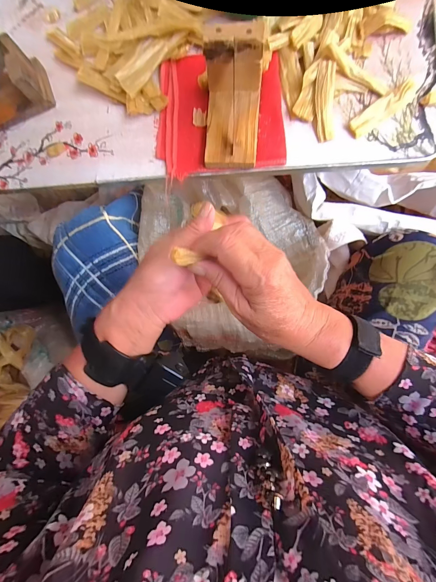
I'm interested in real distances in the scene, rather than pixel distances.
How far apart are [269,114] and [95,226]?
0.269m

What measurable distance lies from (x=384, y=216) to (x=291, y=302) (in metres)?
0.301

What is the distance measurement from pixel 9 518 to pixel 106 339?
0.441 feet

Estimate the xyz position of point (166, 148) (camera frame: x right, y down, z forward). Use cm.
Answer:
(-6.6, -18.1, 35.5)

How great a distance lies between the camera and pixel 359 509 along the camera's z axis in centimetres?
16.9

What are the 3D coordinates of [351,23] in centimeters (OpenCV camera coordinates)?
(16.1, -32.2, 33.5)

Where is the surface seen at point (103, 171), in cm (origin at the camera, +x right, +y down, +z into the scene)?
(-15.3, -15.9, 37.1)

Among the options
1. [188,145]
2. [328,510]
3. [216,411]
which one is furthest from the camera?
[188,145]

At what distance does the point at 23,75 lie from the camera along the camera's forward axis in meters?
0.343

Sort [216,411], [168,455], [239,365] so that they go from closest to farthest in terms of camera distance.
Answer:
[168,455], [216,411], [239,365]

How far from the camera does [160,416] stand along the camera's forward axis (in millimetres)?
237

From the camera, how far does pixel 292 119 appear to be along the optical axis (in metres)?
0.345

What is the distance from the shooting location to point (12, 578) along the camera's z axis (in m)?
0.141

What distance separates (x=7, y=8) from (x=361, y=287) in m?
0.660

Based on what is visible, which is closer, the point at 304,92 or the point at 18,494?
the point at 18,494

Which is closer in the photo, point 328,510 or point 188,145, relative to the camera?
point 328,510

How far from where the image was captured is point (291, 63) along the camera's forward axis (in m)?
0.341

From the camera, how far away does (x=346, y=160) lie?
1.101 ft

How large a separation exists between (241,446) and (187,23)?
48.5 cm

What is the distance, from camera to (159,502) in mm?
164

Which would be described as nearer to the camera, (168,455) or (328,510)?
(328,510)

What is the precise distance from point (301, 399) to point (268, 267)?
0.160 m

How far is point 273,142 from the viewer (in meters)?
0.339
